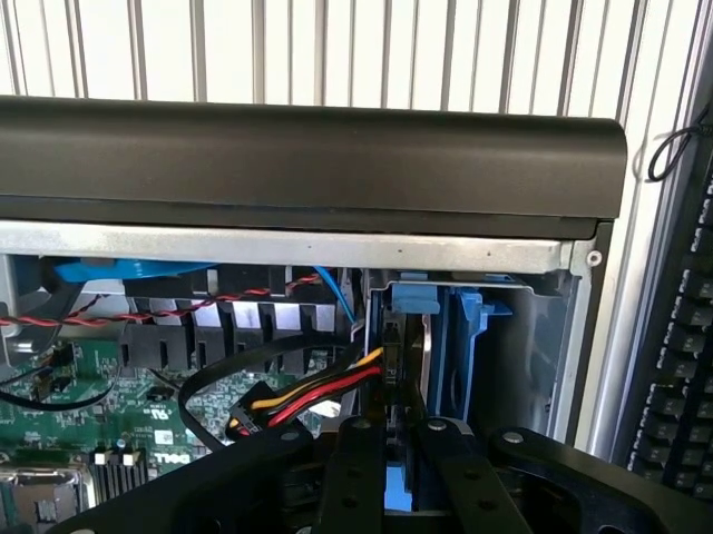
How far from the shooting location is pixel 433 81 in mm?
291

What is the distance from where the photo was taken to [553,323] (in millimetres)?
168

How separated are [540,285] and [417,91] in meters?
0.186

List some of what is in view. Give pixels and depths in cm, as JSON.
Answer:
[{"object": "keyboard", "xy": [686, 367], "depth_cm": 29.5}, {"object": "blue rail", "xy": [414, 300], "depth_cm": 15.5}, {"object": "disk", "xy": [407, 361], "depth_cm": 16.3}]

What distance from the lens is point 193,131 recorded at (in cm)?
13.2

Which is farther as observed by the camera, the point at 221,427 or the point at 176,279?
the point at 221,427

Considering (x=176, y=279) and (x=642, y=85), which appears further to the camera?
(x=642, y=85)

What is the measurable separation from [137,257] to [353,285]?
0.333ft

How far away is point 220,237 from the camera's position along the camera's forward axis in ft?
0.455

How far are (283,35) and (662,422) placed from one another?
14.68 inches

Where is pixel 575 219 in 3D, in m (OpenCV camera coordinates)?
(0.068, -0.016, 0.136)

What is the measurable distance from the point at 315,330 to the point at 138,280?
0.091 meters

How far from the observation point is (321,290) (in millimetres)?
213

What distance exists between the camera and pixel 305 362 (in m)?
0.236

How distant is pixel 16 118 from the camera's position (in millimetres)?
133

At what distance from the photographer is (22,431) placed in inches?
12.96

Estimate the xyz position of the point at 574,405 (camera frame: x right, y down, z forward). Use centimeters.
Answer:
(7.7, 4.7, 15.3)
